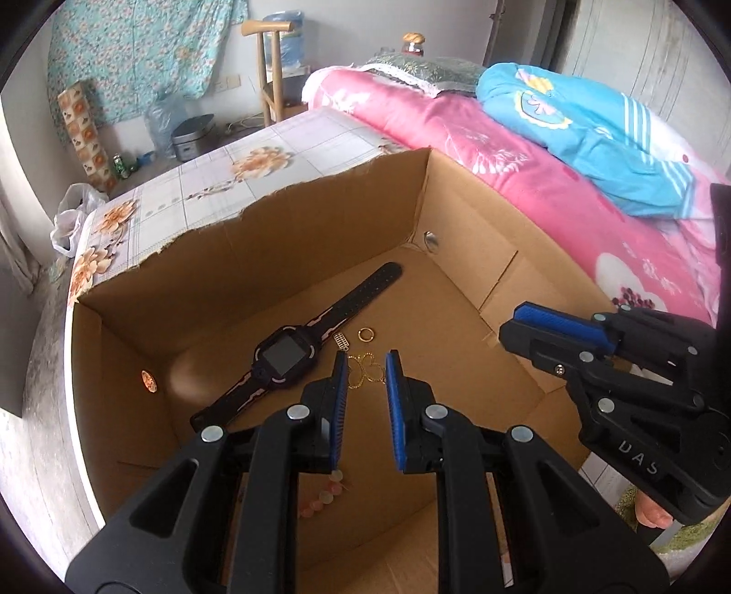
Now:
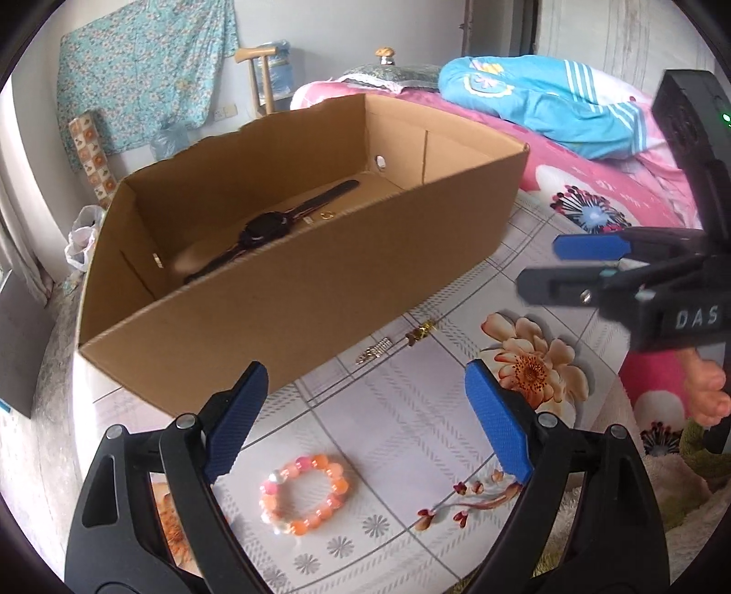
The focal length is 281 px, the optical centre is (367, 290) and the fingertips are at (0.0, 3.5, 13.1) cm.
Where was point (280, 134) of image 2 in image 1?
[300, 210]
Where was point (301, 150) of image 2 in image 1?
[331, 230]
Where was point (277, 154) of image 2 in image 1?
[296, 239]
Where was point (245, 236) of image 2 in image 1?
[260, 369]
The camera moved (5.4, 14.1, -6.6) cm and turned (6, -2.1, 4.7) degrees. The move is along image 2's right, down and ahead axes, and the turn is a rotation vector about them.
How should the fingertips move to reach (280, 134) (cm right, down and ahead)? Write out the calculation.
Match in image 1: (300, 210)
Lens distortion: too large to triangulate
Estimated depth ~ 26.4 cm
Right of the camera ~ -9.6 cm
Down from the camera ~ -17.2 cm
Offset = (right, down, depth) - fingertips = (-9.6, -17.2, 26.4) - (0.0, 3.5, 13.1) = (-9.6, -20.7, 13.3) cm
Between the fingers? no
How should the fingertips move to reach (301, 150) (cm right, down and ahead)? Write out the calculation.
Match in image 1: (331, 230)
Lens distortion: too large to triangulate
Estimated depth ~ 29.3 cm
Right of the camera ~ -7.7 cm
Down from the camera ~ -16.4 cm
Offset = (right, down, depth) - fingertips = (-7.7, -16.4, 29.3) - (0.0, 3.5, 13.1) = (-7.7, -19.9, 16.2) cm
Between the fingers? no
